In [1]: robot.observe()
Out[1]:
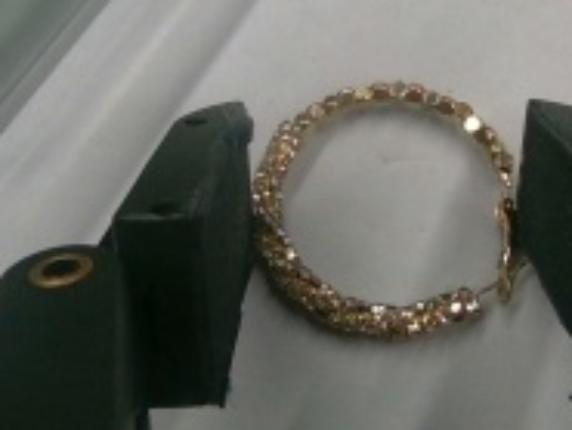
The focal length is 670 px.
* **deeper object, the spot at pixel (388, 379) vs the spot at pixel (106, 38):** the spot at pixel (106, 38)
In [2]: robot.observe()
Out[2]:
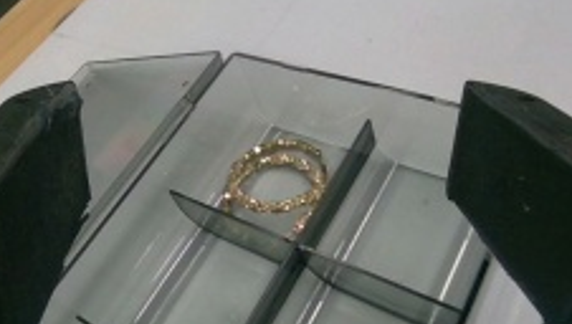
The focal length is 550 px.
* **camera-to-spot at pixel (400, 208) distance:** 9 inches
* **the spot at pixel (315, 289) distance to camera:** 8 inches
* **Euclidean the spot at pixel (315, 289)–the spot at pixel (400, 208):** 2 inches
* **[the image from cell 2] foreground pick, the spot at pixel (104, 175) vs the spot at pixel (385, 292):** the spot at pixel (385, 292)
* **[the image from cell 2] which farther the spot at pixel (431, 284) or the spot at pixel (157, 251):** the spot at pixel (157, 251)
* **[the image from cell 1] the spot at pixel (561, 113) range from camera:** 3 inches
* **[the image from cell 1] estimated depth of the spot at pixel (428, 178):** 4 inches
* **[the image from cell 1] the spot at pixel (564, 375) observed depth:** 4 inches
